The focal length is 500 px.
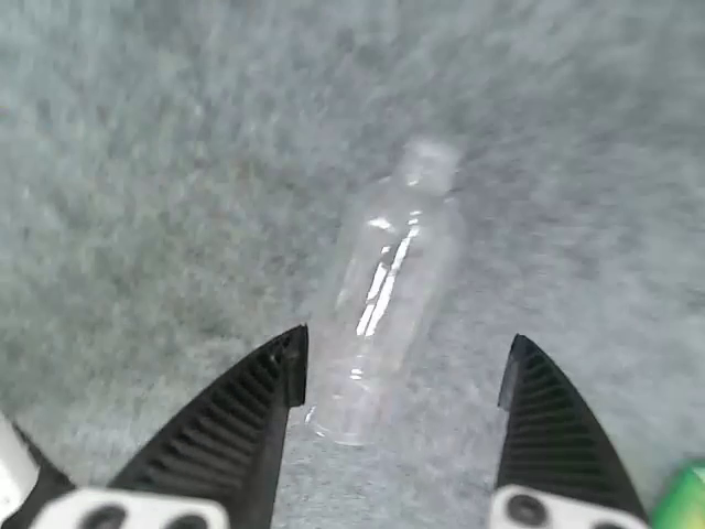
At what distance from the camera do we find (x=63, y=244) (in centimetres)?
18.9

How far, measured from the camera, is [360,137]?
0.18 metres

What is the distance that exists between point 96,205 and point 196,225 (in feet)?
0.12

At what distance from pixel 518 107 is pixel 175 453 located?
6.42 inches

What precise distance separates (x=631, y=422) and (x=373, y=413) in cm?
12.9

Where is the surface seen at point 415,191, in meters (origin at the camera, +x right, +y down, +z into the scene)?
(0.021, -0.029, 0.194)

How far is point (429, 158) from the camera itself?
0.623ft

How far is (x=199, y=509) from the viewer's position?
0.07 metres

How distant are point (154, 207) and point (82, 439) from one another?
0.377ft

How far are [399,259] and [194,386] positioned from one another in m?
0.10

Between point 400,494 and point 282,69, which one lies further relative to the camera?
point 400,494

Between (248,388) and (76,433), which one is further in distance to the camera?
(76,433)

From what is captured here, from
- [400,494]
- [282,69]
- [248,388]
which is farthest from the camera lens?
[400,494]

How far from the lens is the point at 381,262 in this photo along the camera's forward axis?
204mm

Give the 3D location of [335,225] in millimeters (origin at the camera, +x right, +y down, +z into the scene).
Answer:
(-11, -16, 196)

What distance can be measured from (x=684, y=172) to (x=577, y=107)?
0.06m

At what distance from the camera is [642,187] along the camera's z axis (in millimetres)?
204

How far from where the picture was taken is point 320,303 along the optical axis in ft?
0.68

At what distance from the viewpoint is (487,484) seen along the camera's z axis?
9.97 inches

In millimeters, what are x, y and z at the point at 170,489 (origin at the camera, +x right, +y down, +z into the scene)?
(-31, 37, 81)

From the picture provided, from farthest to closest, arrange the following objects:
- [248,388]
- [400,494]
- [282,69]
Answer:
[400,494], [282,69], [248,388]

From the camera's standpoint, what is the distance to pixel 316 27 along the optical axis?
0.17 metres

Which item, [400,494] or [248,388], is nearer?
[248,388]
